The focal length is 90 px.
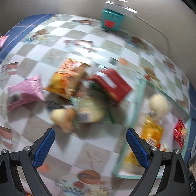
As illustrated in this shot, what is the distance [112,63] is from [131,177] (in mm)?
286

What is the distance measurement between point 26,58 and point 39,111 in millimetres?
178

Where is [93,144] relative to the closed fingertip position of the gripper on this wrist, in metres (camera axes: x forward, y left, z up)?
(0.044, -0.004, -0.051)

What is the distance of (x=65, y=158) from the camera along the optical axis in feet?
0.491

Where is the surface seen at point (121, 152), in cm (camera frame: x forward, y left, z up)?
(17.6, -5.6, -12.0)

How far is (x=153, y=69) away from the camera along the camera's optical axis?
0.276 meters

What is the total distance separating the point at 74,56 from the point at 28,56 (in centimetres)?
14.8

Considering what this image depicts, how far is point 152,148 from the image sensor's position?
67 mm

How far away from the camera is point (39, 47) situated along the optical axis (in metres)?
0.219

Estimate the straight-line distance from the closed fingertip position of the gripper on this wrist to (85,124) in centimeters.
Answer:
5.5

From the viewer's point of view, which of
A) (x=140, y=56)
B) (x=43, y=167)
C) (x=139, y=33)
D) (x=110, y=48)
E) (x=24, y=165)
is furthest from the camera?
(x=139, y=33)

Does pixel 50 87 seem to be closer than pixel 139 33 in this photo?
Yes

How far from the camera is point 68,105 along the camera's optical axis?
0.609 feet

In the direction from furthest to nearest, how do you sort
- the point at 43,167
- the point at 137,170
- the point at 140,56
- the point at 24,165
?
the point at 140,56, the point at 137,170, the point at 43,167, the point at 24,165

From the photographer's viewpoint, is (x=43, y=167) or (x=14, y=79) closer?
(x=43, y=167)

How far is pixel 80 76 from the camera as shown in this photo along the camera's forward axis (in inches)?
7.52

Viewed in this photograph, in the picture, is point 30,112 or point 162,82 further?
point 162,82

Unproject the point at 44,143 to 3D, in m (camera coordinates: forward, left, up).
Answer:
(0.072, 0.052, -0.045)

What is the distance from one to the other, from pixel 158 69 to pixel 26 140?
0.457 m

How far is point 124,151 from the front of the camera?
0.155m

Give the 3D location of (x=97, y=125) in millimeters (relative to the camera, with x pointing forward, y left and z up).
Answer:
(184, 2, -57)

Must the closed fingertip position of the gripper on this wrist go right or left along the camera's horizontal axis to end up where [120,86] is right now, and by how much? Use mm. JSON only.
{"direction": "right", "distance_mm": 52}

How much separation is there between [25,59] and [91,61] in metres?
0.203

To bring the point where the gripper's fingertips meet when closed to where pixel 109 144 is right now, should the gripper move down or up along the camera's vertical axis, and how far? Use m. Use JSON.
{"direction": "down", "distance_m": 0.055}

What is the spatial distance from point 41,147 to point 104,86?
132mm

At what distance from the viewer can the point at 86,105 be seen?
0.172 metres

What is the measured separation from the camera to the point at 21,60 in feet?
0.638
